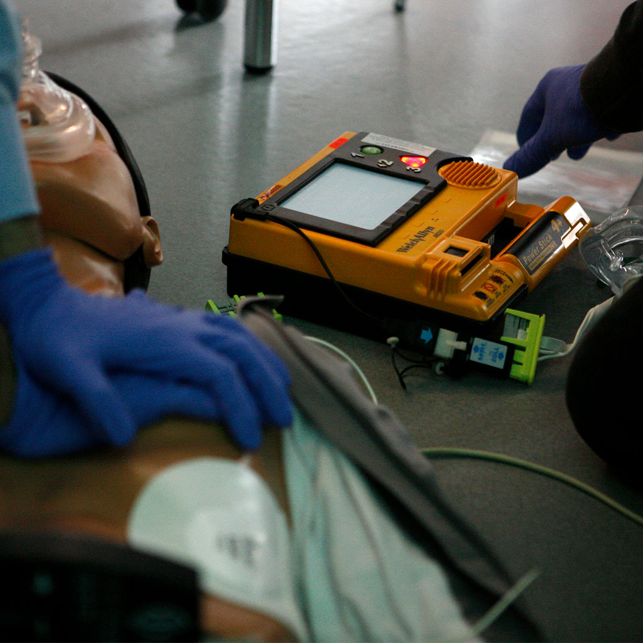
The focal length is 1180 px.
<question>Work out how far the transparent face mask located at (51, 114) is from the camera's viewpoint. I need it in m.</question>
<answer>Roughly 0.867 m</answer>
<question>The length of the aed device is what? I need it in m.</question>
<answer>Roughly 0.281 m</answer>
